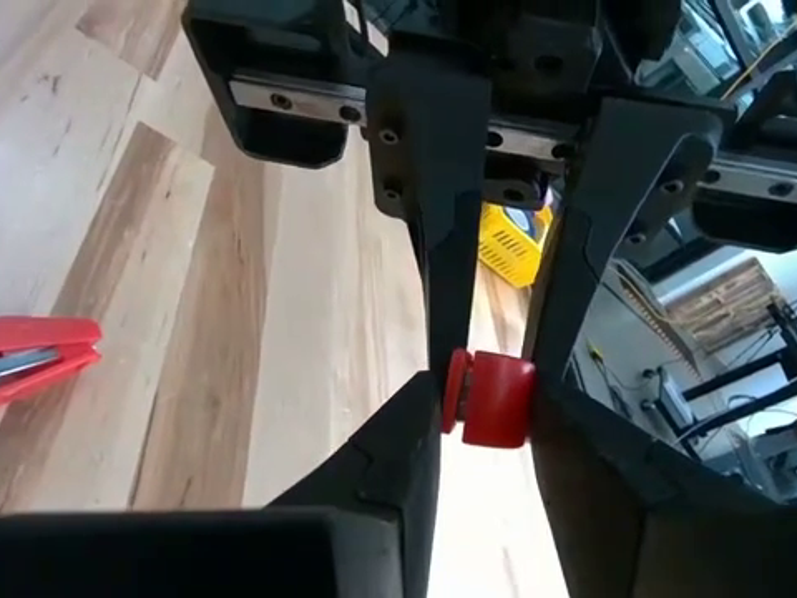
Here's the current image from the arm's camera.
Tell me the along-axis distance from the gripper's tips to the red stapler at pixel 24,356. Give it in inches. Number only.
2.3
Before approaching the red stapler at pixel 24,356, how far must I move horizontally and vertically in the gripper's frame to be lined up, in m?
0.145 to the left / 0.022 down
